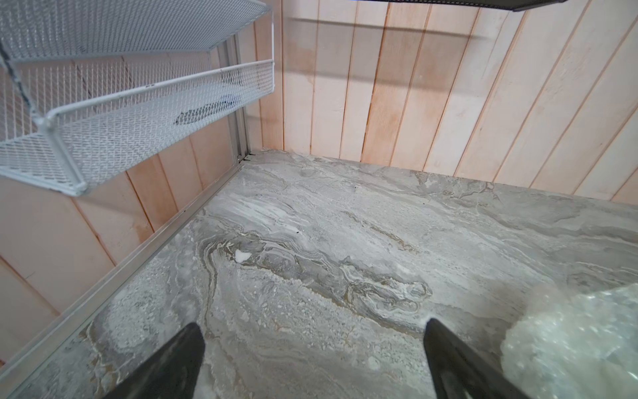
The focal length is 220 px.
- So how far away from us is the surface at (455, 112) in this picture?
Options: 25 centimetres | 41 centimetres
- 41 centimetres
- Is the surface at (491, 255) nearer the camera than the surface at (506, 61), or is it the reverse?
Options: the surface at (491, 255) | the surface at (506, 61)
- the surface at (491, 255)
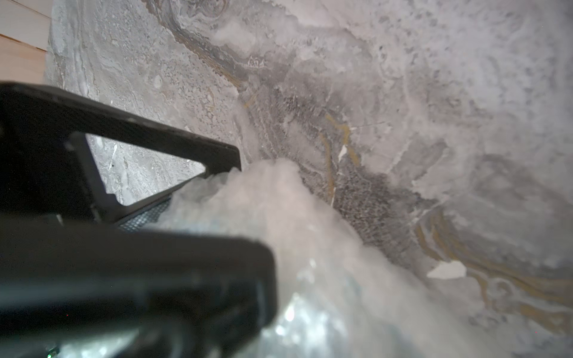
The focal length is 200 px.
- So how far away from us is the surface at (497, 129) in this picture?
Options: 2 centimetres | 15 centimetres | 4 centimetres | 7 centimetres
- 7 centimetres
- Is the surface at (243, 29) nearer the camera than the surface at (464, 92), or is it the reverse?
Options: the surface at (243, 29) | the surface at (464, 92)
- the surface at (464, 92)
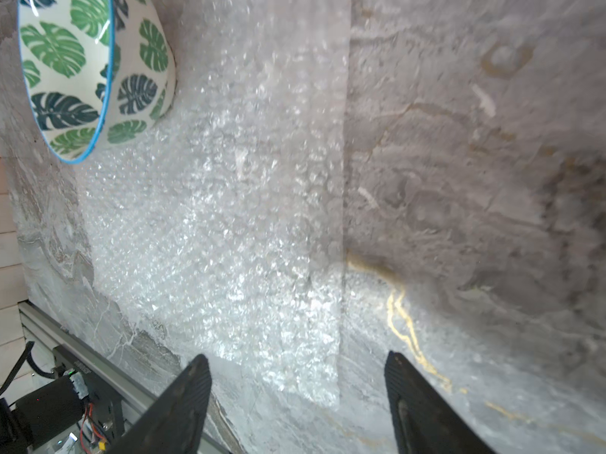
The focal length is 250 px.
- So how far away from us is the surface at (488, 198) in this picture?
Options: 21 centimetres | 44 centimetres | 10 centimetres | 91 centimetres
- 10 centimetres
- Is the surface at (93, 249) nearer the camera than the surface at (364, 283), or is it the reverse?
Options: the surface at (93, 249) | the surface at (364, 283)
- the surface at (364, 283)
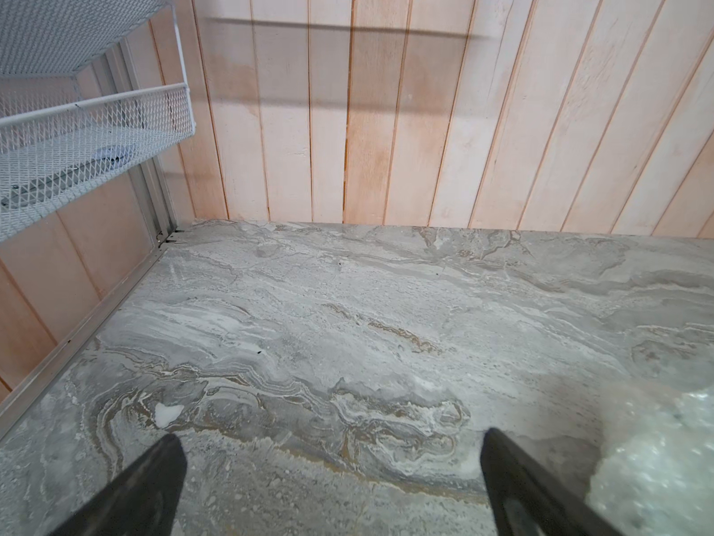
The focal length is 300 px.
- So how far away from us is the surface at (321, 283) in this picture?
Options: 34 centimetres | 19 centimetres
- 34 centimetres
- Is the surface at (213, 122) nearer the camera than the surface at (616, 172), or is it the reverse?
Options: the surface at (213, 122) | the surface at (616, 172)
- the surface at (213, 122)
